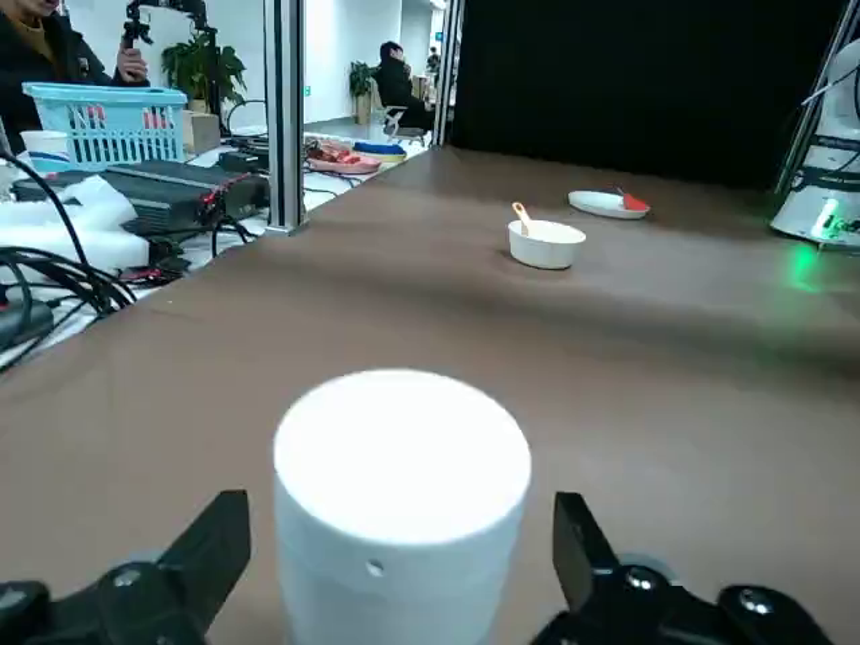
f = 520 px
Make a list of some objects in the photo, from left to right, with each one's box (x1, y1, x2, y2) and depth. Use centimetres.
1. white paper cup: [22, 130, 70, 172], 94.7 cm
2. light blue plastic basket: [23, 83, 187, 171], 103.5 cm
3. white cylinder: [274, 371, 531, 645], 10.4 cm
4. white bowl: [508, 220, 586, 270], 75.9 cm
5. white plate: [568, 191, 650, 219], 118.8 cm
6. red strawberry: [624, 192, 650, 211], 120.7 cm

